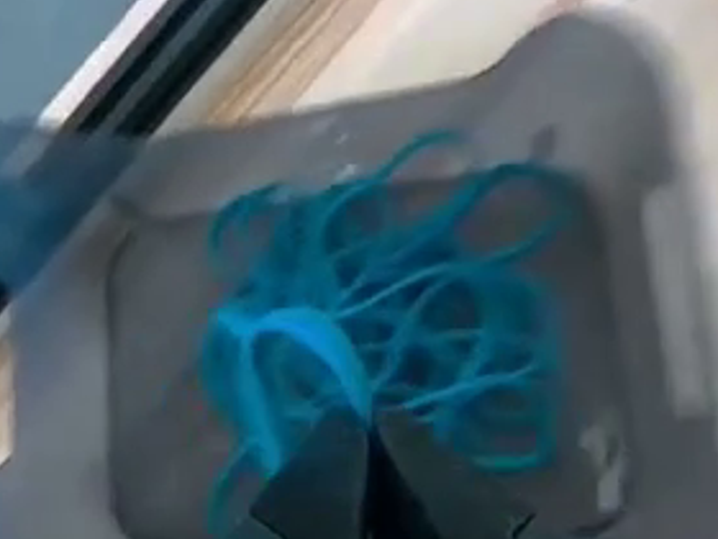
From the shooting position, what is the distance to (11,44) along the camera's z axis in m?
1.406

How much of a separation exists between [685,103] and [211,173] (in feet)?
0.531

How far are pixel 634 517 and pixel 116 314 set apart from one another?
18.5cm

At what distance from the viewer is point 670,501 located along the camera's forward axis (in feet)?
0.816

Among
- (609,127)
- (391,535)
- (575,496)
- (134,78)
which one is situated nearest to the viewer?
(391,535)

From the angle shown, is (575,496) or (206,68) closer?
(575,496)

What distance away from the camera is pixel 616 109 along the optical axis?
0.914 ft

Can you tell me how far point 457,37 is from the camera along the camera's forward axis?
0.971 feet

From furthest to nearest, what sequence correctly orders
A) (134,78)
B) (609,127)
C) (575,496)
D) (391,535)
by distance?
(134,78) → (609,127) → (575,496) → (391,535)

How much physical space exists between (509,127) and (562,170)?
2.4 cm

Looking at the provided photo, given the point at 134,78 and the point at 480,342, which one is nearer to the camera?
the point at 480,342

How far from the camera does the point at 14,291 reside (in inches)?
12.04

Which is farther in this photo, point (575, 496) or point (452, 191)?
point (452, 191)

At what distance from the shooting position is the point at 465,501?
0.076 metres

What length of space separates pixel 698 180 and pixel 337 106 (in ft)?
0.400

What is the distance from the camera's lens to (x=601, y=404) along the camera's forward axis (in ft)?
0.849

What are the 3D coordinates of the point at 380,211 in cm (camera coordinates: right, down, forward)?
(0.7, -1.9, 28.4)

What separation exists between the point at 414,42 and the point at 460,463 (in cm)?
23.5

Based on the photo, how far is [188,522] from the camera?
0.272m

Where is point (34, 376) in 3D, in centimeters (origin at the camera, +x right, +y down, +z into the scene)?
(-12.1, 4.0, 30.0)

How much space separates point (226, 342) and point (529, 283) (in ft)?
0.331

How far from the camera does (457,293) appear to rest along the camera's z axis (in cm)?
26.8

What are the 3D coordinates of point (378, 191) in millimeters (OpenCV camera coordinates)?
(6, -26, 287)
